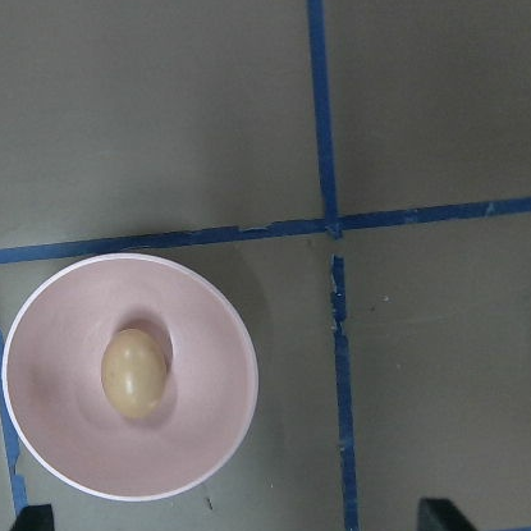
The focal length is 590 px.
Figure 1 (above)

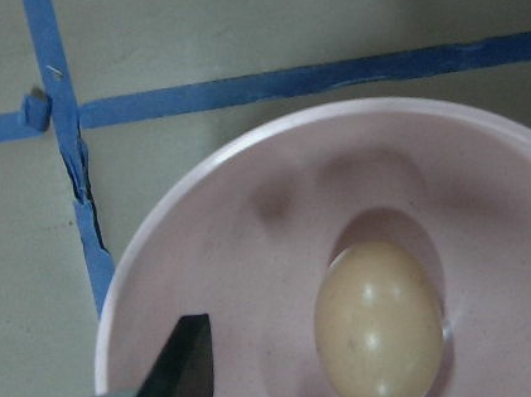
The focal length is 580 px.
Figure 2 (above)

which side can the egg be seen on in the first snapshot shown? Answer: Left
